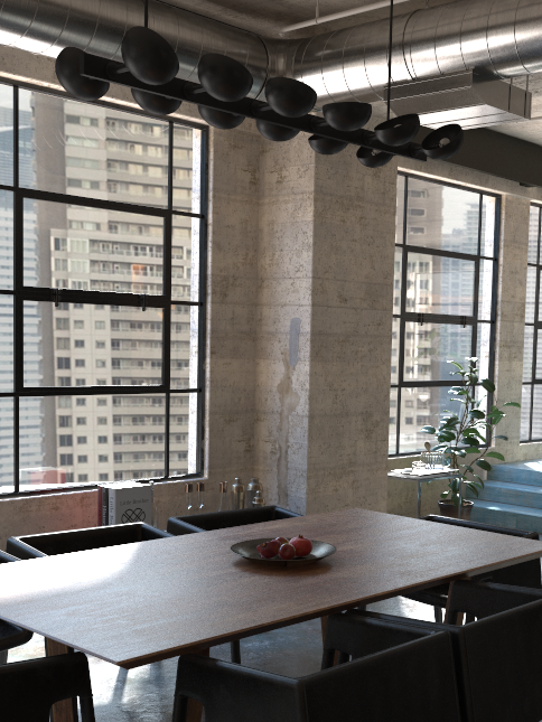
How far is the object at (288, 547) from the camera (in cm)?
409.2
